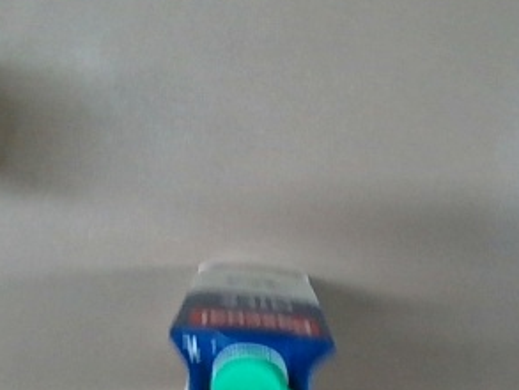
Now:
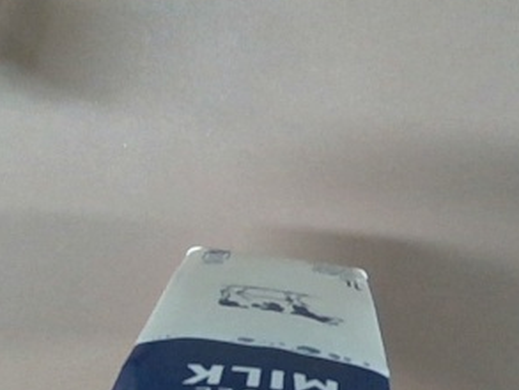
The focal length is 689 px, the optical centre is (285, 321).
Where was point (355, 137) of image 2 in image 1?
[302, 222]
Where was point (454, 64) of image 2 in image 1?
[388, 156]
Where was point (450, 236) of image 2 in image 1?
[394, 309]
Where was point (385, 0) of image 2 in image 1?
[324, 102]
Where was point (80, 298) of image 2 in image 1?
[49, 379]
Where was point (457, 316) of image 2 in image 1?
[404, 381]
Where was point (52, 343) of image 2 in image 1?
out of view
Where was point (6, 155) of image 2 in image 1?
out of view
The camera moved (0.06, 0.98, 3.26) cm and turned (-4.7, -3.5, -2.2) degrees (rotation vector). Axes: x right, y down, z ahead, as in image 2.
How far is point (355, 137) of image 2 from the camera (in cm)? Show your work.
Match in image 1: (302, 222)
Lens distortion: small
With the camera's turn undone = (302, 222) rotated by (4.7, 3.5, 2.2) degrees = (350, 165)
Disparity in y = 165 - 137 = 28 px
Pixels from centre = 165 - 321 = -156 px
Depth = (focal length * move down - pixels from centre * move ahead) / disparity = (689 * 0.98 - (-156) * 3.26) / 28 = (675.22 - (-508.56)) / 28 = 1183.78 / 28 = 42.3 cm
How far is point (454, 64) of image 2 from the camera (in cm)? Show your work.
Match in image 1: (388, 156)
Lens distortion: small
With the camera's turn undone = (388, 156) rotated by (4.7, 3.5, 2.2) degrees = (442, 98)
Disparity in y = 98 - 64 = 34 px
Pixels from centre = 98 - 321 = -223 px
Depth = (focal length * move down - pixels from centre * move ahead) / disparity = (689 * 0.98 - (-223) * 3.26) / 34 = (675.22 - (-726.98)) / 34 = 1402.2 / 34 = 41.2 cm
